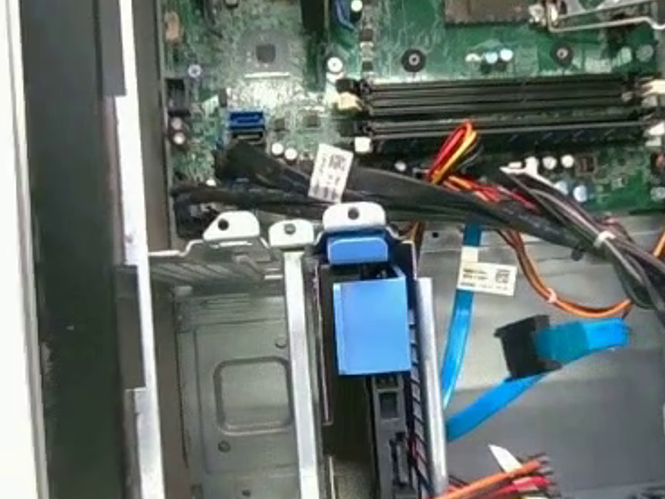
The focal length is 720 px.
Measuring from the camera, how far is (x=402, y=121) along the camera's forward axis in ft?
1.118

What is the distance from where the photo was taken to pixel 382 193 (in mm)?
273

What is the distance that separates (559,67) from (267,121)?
5.77 inches

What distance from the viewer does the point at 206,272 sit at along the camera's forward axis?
0.277 m

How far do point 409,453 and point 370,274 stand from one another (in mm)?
53

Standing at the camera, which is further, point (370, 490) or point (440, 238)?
point (440, 238)

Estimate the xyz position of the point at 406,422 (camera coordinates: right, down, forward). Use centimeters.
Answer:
(2.1, 5.0, 20.3)

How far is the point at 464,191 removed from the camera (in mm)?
274

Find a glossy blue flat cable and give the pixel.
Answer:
(563, 339)

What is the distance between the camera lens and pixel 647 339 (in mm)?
355

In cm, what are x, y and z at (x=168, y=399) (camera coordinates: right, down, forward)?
(-7.0, 6.5, 31.3)

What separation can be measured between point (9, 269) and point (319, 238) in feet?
0.717

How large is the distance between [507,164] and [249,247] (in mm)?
170

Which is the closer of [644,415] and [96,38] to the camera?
[96,38]

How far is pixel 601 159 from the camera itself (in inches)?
13.71

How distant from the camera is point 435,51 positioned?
0.353 m

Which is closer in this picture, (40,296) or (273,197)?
(40,296)

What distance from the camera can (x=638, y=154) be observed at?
0.350m
